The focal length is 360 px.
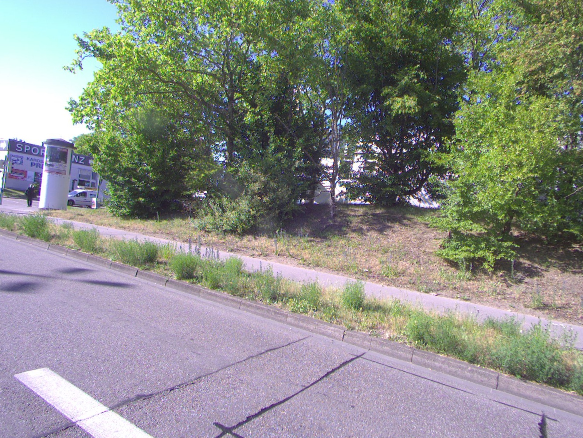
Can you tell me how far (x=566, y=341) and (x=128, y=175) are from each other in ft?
57.1

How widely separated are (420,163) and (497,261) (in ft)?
16.9

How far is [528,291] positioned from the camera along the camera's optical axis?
8314 millimetres

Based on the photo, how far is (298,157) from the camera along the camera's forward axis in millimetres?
16138

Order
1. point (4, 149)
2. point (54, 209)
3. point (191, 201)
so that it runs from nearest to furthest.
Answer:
point (191, 201) → point (54, 209) → point (4, 149)

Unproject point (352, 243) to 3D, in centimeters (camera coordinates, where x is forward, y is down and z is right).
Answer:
(1217, 80, 210)

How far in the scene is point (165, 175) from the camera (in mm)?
17066

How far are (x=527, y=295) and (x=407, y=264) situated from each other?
313cm

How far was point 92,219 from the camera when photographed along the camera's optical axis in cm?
1796

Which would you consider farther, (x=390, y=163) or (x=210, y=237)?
(x=390, y=163)

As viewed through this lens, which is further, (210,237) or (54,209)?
(54,209)

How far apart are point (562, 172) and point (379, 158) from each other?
6.83 metres

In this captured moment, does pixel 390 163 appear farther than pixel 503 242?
Yes

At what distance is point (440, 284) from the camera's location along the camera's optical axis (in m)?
8.87

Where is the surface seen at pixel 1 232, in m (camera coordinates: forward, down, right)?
(12.07, 0.43, -9.34)

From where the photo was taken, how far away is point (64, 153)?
2177 centimetres

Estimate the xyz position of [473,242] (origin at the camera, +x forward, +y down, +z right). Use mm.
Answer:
(9632, 626, 5013)

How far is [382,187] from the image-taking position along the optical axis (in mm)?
15352

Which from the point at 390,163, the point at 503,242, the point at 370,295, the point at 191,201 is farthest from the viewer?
the point at 191,201

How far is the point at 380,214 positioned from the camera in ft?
46.8

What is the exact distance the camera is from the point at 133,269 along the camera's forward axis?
8.09 metres

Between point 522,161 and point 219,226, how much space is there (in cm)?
1034

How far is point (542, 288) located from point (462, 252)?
2.04m
